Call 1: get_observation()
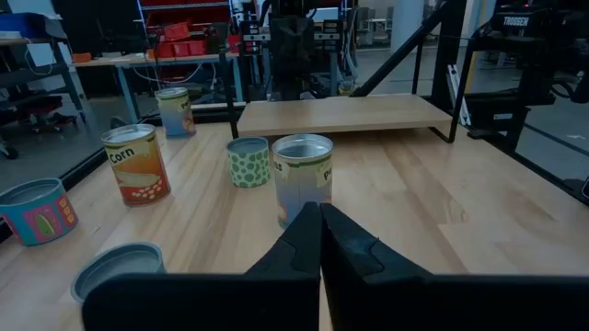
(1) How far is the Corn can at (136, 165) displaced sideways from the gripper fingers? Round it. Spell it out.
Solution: twenty-three centimetres to the left
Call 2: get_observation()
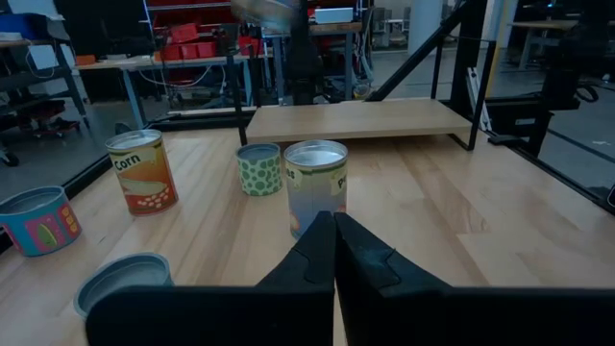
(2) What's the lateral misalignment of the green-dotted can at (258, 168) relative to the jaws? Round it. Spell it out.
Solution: eight centimetres to the left
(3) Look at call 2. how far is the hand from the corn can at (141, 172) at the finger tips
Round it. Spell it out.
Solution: thirty-seven centimetres
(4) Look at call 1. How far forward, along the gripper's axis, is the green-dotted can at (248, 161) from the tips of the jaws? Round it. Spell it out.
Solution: thirty-two centimetres
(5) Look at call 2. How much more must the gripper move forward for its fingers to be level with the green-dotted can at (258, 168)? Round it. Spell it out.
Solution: thirty-two centimetres
